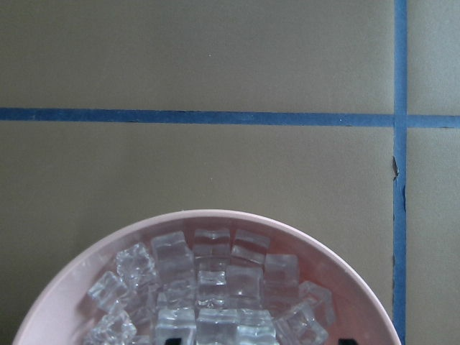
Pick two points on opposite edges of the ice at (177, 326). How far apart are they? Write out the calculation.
True size ≈ 2.4 cm
Edge pixels: (156, 326), (195, 326)
Apparent size = 195 − 156 = 39 px
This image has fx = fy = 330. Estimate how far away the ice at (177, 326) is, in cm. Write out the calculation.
Distance = focal length × true size / apparent size = 330 × 2.4 / 39 = 20.3 cm
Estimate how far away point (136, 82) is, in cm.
26.3
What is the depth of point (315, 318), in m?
0.202
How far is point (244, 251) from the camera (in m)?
0.212
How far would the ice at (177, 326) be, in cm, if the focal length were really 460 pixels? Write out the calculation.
Distance = focal length × true size / apparent size = 460 × 2.4 / 39 = 28.3 cm
